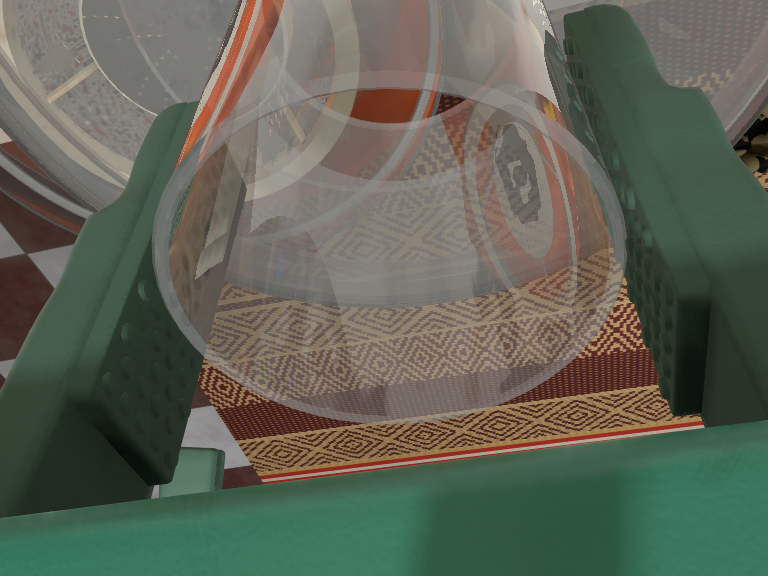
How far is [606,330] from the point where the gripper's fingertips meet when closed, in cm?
114.3

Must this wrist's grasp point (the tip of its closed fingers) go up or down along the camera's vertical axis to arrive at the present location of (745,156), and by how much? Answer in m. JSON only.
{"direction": "up", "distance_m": 0.135}

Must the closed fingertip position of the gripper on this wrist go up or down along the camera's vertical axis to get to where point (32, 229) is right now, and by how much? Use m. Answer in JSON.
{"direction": "up", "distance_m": 0.049}

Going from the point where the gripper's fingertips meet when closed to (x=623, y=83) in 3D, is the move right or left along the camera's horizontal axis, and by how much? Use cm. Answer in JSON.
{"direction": "right", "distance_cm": 3.3}

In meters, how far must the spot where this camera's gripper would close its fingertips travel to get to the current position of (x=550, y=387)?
1.241

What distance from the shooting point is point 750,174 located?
0.269 feet

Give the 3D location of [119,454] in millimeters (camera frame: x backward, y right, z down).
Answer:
(-94, -35, 22)

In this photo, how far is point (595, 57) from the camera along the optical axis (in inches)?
4.31

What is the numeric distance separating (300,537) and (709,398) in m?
0.053

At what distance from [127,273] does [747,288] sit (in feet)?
0.254

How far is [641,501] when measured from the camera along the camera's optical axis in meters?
0.045

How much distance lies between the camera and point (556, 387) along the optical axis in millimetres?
1322

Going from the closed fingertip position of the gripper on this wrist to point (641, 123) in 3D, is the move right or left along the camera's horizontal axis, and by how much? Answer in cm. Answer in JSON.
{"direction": "right", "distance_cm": 3.2}

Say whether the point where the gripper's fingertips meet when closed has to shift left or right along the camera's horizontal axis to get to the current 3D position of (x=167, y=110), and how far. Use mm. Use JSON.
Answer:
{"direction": "left", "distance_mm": 42}

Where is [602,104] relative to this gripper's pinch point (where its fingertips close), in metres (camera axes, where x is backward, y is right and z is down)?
(0.041, 0.030, 0.013)

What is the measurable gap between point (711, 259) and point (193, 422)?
1.419 m

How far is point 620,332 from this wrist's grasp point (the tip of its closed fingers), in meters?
1.155

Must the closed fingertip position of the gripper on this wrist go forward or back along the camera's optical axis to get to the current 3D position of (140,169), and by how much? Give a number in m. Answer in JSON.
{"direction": "back", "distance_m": 0.021}

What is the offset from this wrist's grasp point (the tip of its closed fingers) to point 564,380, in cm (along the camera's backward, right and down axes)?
(-116.7, 33.0, 20.9)

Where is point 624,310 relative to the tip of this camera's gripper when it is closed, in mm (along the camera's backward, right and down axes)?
(-1039, 397, 76)
